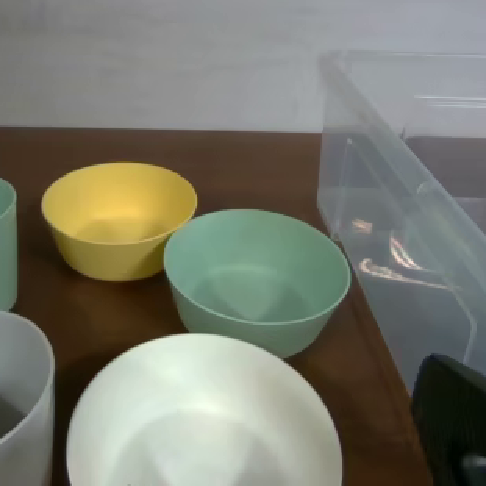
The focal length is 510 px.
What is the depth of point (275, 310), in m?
0.359
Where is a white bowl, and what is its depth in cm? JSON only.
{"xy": [199, 414], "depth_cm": 27.4}
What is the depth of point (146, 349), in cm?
26.0
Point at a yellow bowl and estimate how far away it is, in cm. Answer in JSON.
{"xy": [116, 205], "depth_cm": 44.6}
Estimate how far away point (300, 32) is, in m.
0.564
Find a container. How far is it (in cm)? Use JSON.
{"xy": [258, 269], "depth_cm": 38.9}
